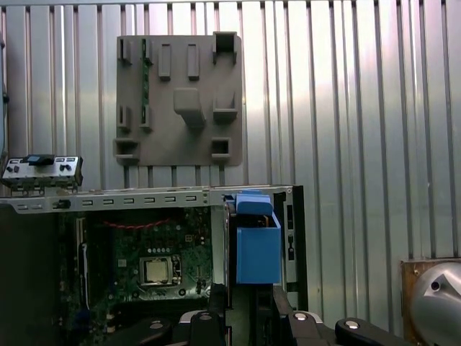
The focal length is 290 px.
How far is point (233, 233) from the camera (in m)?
0.13
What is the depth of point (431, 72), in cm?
49.1
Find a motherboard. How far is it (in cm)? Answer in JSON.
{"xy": [135, 264], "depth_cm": 45.1}
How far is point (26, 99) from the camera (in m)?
0.47
